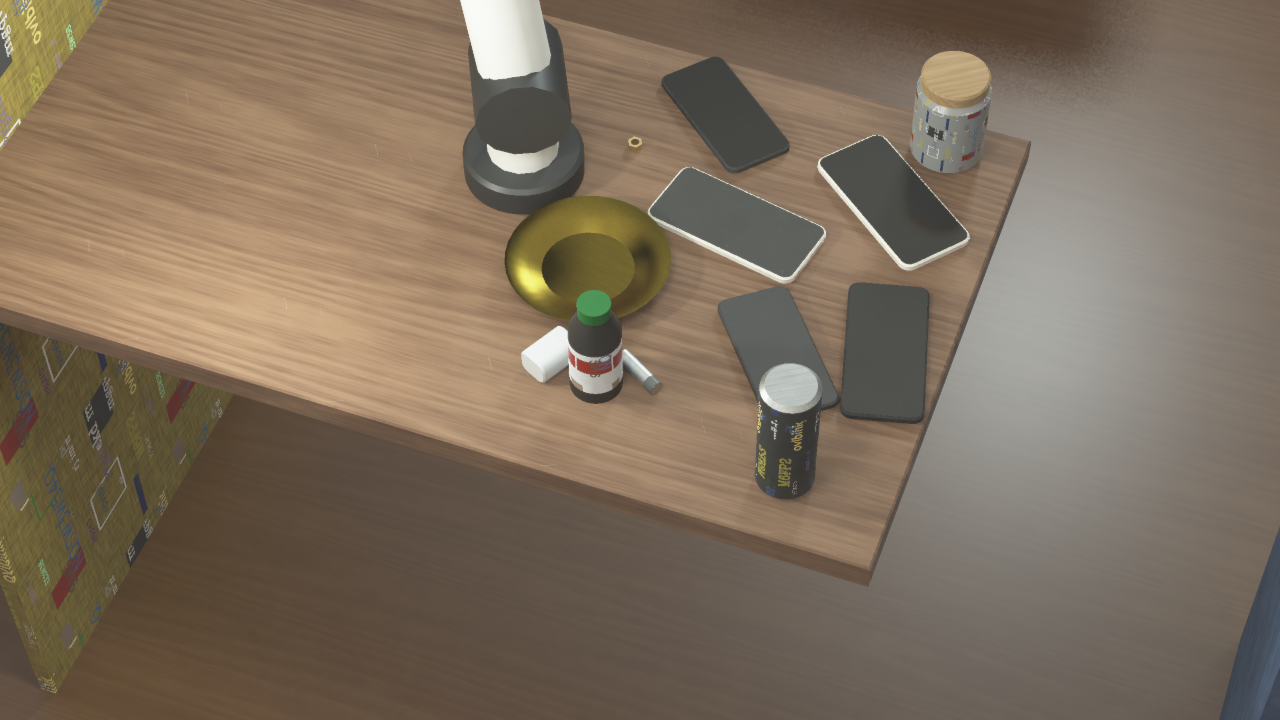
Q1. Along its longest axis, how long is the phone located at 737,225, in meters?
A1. Approximately 0.16 m.

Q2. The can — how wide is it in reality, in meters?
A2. About 0.05 m across.

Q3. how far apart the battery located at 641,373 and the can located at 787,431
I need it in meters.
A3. approx 0.20 m

